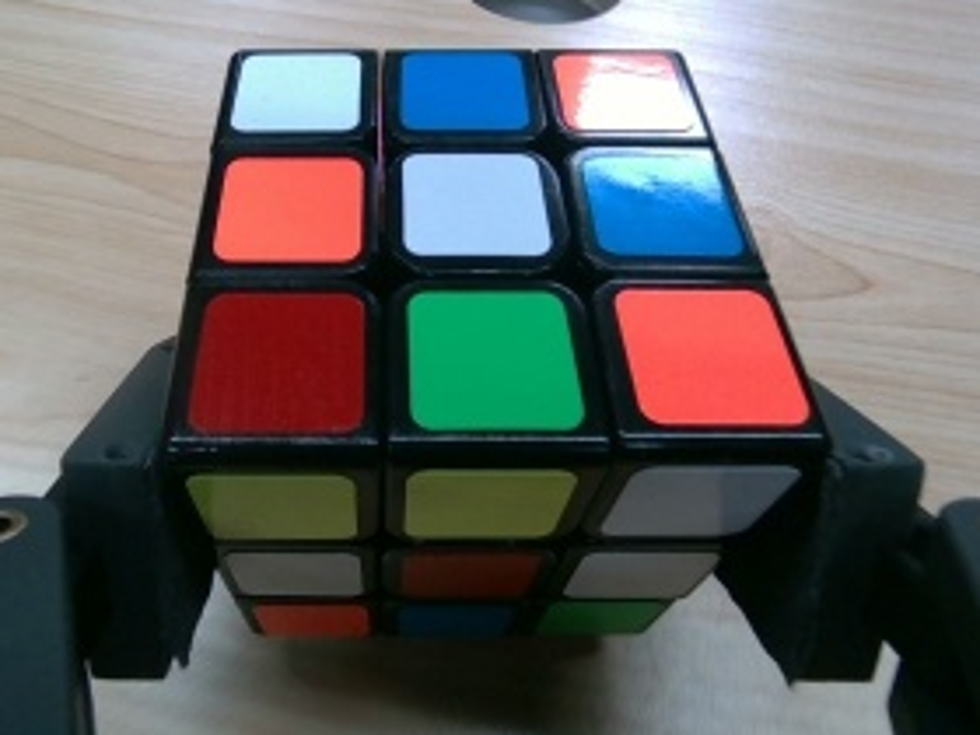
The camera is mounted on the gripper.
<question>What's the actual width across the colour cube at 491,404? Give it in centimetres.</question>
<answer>Around 5.3 cm</answer>
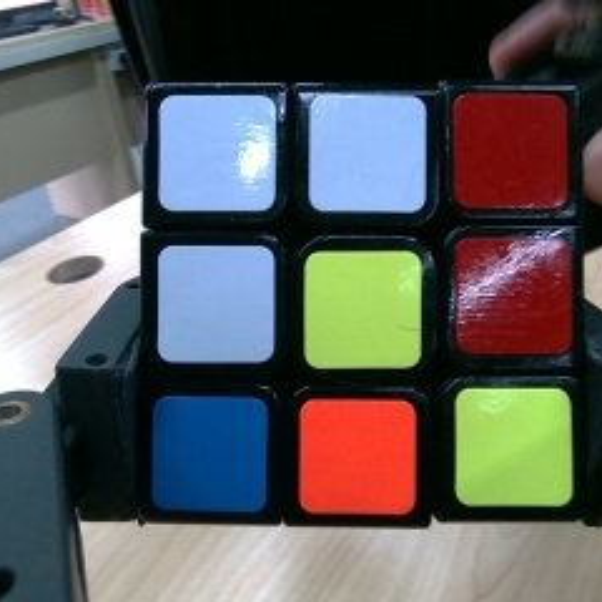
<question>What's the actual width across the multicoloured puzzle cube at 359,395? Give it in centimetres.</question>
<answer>Around 6.1 cm</answer>
